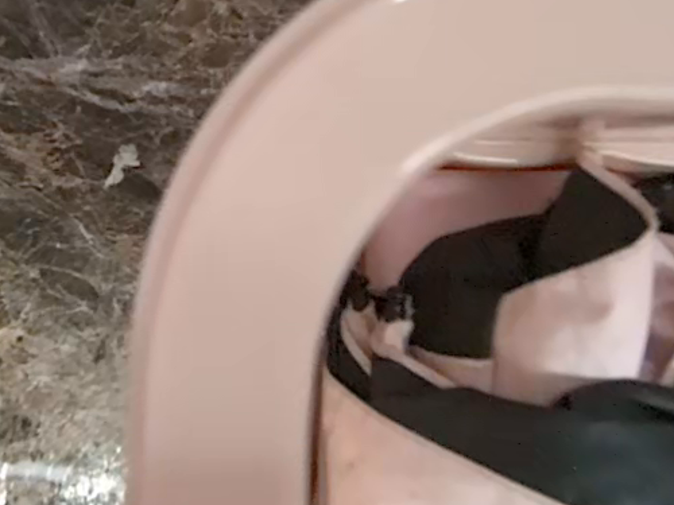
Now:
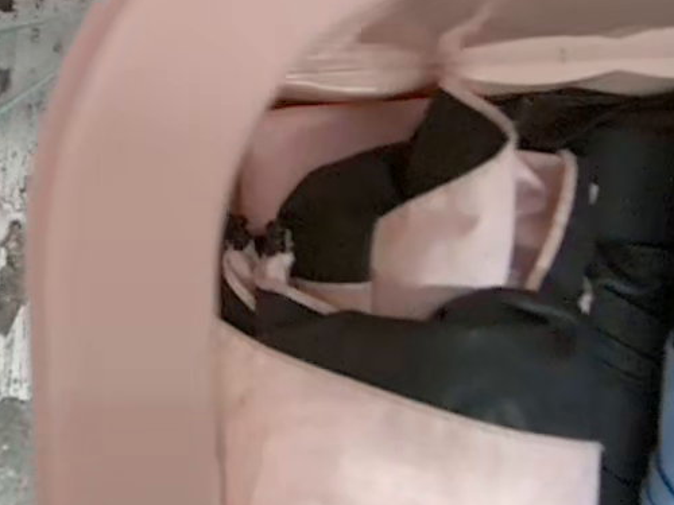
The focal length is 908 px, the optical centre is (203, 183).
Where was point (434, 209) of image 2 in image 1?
moved
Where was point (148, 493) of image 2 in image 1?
moved
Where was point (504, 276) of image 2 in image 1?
moved
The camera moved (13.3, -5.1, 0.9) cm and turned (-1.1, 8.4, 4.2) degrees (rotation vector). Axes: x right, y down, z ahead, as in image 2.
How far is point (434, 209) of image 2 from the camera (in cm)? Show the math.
Match in image 1: it moved, so can't triangulate
Estimated depth ~ 15.1 cm
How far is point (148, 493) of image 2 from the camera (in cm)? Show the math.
Match in image 1: it moved, so can't triangulate
Estimated depth ~ 6.5 cm
